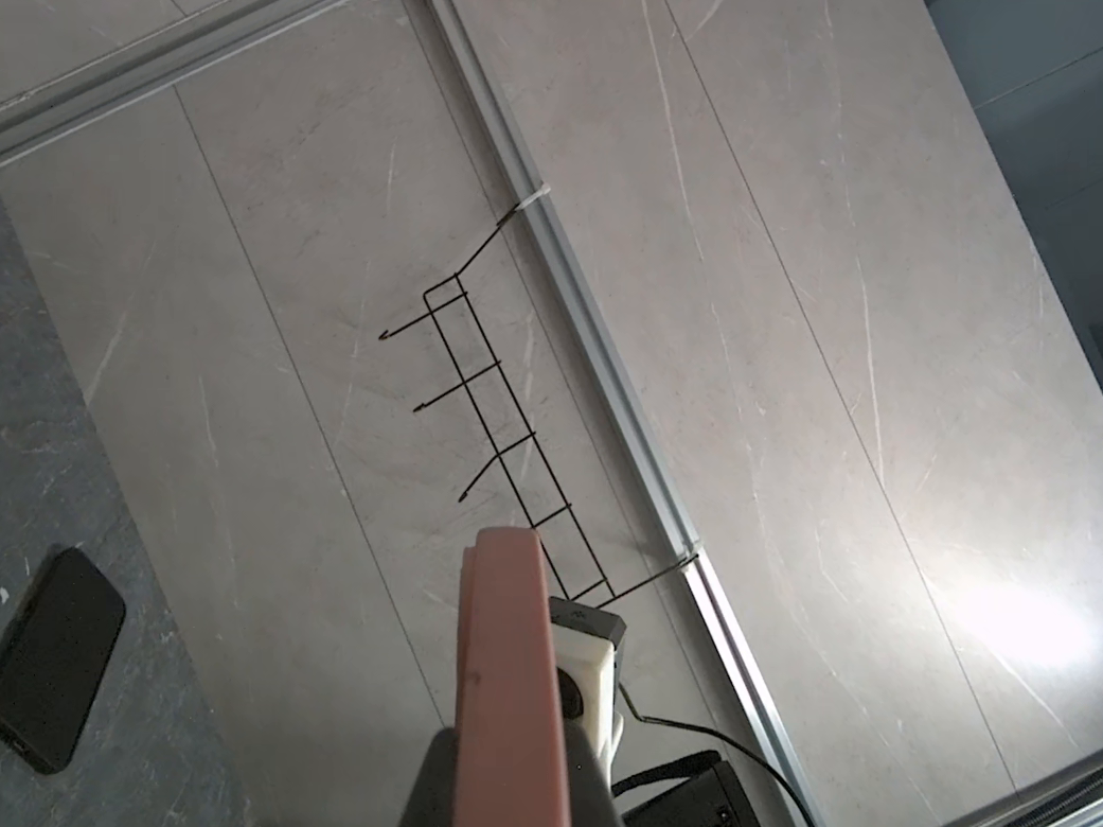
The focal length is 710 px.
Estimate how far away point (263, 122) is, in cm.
74.8
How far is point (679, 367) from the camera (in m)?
0.738
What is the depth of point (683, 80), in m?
0.743
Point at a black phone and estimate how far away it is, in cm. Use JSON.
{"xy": [36, 699], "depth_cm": 46.6}
